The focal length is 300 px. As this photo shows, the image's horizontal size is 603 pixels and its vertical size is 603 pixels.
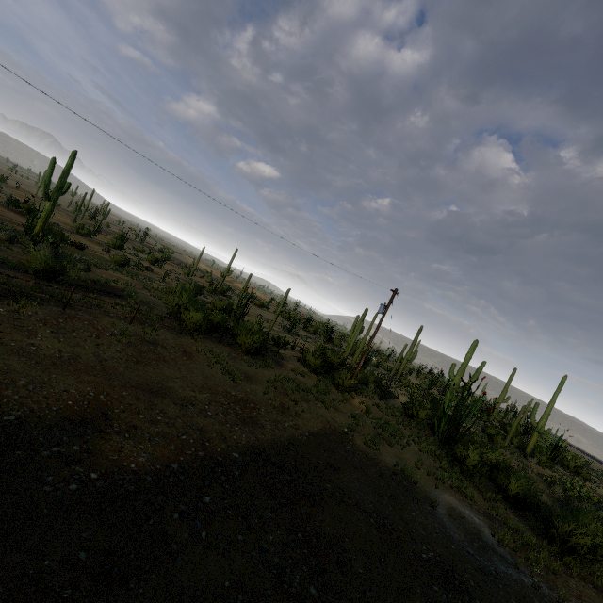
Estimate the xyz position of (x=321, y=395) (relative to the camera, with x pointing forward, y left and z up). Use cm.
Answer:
(1783, -120, -554)

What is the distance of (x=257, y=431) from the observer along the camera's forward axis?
983 centimetres

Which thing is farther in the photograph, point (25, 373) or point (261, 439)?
point (261, 439)

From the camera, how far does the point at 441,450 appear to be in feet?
61.4

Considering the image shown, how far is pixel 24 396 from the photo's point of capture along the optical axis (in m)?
6.12

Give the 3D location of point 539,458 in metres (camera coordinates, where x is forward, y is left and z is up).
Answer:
(31.55, -24.89, -16.41)

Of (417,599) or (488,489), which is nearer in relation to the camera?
(417,599)

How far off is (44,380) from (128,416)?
6.75 feet

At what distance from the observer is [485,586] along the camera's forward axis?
7.68 metres

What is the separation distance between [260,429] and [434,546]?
19.2 ft

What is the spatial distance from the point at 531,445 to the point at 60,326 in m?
41.9

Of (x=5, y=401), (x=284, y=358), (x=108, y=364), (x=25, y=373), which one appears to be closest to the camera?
(x=5, y=401)

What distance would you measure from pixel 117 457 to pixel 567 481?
36280mm

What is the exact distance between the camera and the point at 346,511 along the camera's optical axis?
7785 mm

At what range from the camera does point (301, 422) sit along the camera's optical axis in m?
12.4

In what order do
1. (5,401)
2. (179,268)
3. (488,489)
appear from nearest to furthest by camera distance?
(5,401)
(488,489)
(179,268)

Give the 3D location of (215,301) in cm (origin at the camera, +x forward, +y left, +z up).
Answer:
(2978, 852, -5)

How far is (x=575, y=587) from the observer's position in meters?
10.1

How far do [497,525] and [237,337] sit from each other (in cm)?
1471

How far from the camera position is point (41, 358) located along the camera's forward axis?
309 inches

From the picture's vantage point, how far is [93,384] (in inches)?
302

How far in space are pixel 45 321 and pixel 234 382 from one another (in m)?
6.92

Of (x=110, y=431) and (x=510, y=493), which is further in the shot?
(x=510, y=493)
